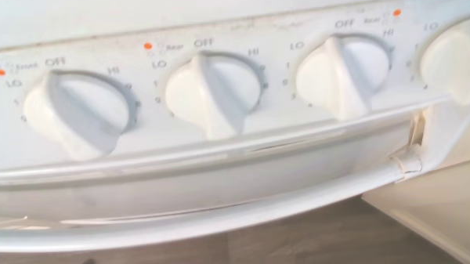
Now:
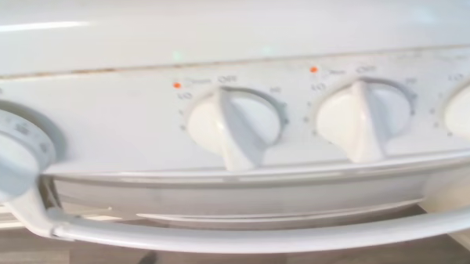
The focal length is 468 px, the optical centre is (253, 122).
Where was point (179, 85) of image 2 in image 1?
[4, 72]
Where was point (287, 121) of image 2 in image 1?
[138, 104]
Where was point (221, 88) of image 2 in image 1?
[51, 72]
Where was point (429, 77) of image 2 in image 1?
[271, 48]
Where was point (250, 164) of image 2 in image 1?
[96, 152]
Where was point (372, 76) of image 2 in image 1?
[212, 49]
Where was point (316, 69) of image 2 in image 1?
[150, 45]
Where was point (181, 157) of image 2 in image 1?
[35, 151]
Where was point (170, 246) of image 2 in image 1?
[45, 248]
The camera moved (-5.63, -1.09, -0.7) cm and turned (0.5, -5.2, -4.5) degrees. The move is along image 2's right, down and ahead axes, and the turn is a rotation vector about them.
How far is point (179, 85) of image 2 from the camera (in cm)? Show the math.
Same point in image 1: (4, 72)
Lens distortion: small
With the camera's turn undone = (4, 72) rotated by (-0.5, 5.2, 4.5) degrees = (61, 61)
Parallax in x = 61 − 179 = -118 px
Pixels from centre = 61 − 253 = -192 px
Depth = (focal length × move right − pixels from centre × move ahead) ÷ parallax = (468 × (-5.63) − (-192) × (-0.7)) ÷ (-118) = (-2634.84 − 134.4) ÷ (-118) = -2769.24 ÷ (-118) = 23.5 cm
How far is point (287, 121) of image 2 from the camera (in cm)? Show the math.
Same point in image 1: (138, 104)
Lens distortion: small
With the camera's turn undone = (138, 104) rotated by (-0.5, 5.2, 4.5) degrees = (184, 101)
Parallax in x = 184 − 287 = -103 px
Pixels from centre = 184 − 253 = -69 px
Depth = (focal length × move right − pixels from centre × move ahead) ÷ parallax = (468 × (-5.63) − (-69) × (-0.7)) ÷ (-103) = (-2634.84 − 48.3) ÷ (-103) = -2683.14 ÷ (-103) = 26.0 cm
